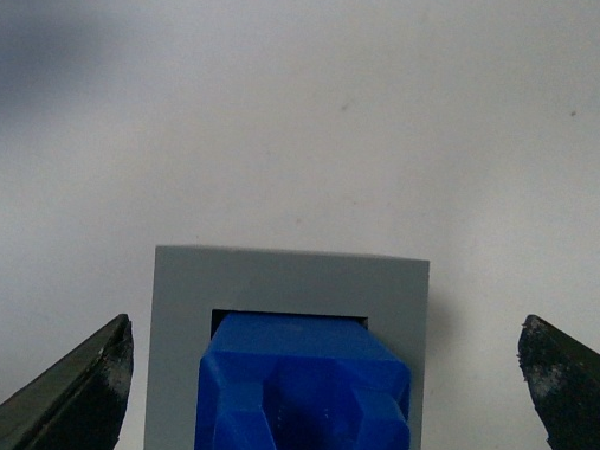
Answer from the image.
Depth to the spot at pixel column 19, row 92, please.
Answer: It's about 8.9 inches away.
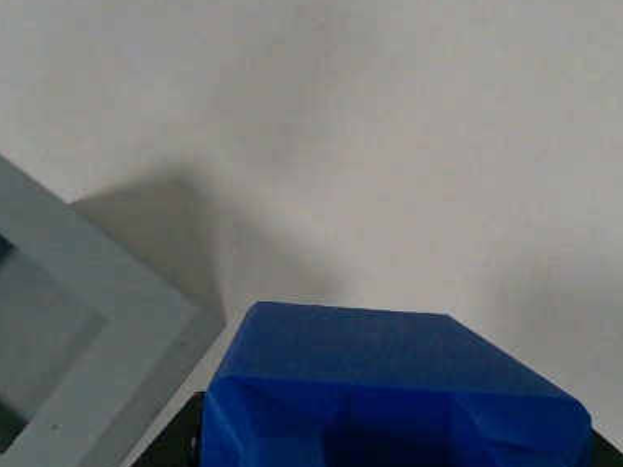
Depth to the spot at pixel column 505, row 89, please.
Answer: It's about 11.6 inches away.
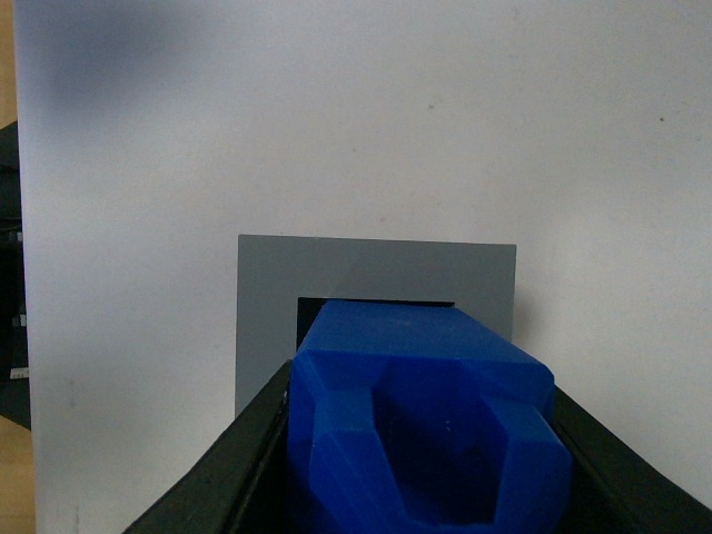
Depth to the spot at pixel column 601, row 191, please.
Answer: It's about 8.7 inches away.
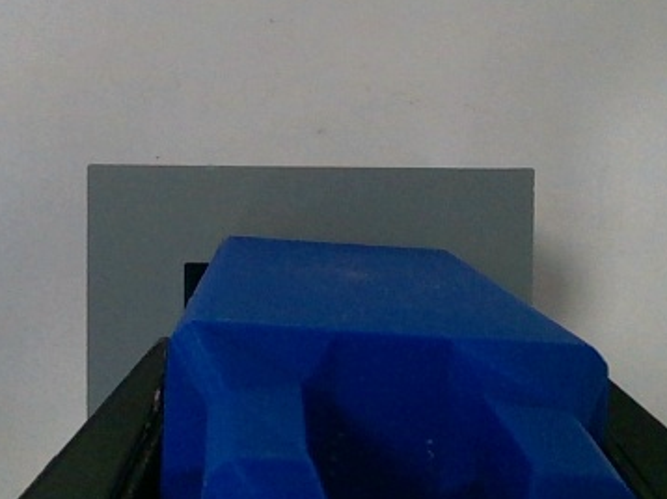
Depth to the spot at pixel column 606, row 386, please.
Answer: It's about 3.0 inches away.
